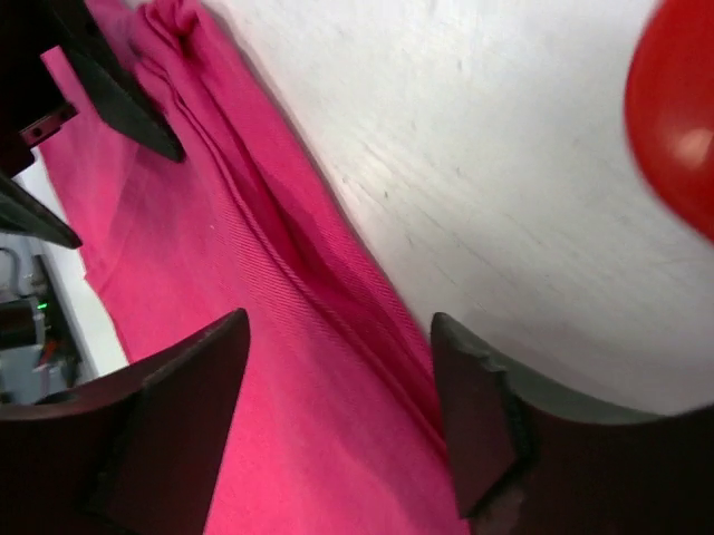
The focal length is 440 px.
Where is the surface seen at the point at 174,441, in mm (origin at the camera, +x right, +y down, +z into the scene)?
(-38, 35, 89)

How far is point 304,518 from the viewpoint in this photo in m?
0.218

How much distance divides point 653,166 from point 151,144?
26.6 centimetres

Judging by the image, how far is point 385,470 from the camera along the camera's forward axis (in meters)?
0.164

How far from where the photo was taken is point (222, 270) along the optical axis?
0.809ft

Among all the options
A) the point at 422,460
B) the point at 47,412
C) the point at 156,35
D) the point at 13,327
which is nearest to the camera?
the point at 47,412

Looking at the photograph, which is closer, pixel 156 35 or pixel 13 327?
pixel 156 35

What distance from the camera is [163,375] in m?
0.089

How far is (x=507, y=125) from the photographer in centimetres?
14.0

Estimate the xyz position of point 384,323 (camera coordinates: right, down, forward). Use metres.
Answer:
(0.011, 0.020, 0.181)

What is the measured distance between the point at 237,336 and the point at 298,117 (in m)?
0.122

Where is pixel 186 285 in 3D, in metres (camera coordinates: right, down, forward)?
(-0.111, 0.008, 0.285)

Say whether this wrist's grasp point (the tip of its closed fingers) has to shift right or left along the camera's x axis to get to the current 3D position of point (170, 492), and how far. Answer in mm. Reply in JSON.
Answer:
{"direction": "left", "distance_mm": 32}

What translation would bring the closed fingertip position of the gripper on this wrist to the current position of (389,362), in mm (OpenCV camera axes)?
(19, 18, 22)

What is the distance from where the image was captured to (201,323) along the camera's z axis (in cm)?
27.9

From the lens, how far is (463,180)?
0.502 feet

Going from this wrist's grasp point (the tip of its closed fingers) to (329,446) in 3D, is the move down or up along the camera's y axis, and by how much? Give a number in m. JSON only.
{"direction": "down", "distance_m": 0.057}

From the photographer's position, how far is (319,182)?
19.8cm

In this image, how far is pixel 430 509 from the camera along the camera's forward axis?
0.495 ft

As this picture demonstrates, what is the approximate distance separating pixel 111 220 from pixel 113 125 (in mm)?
111

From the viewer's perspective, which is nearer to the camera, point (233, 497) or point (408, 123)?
point (408, 123)

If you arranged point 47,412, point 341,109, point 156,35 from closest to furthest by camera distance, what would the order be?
point 47,412 < point 341,109 < point 156,35

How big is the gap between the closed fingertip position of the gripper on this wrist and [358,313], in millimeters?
33

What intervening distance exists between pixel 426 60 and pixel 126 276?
11.72 inches

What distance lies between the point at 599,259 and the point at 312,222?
118 mm

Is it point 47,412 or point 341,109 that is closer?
point 47,412

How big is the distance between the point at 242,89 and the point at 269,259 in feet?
0.310
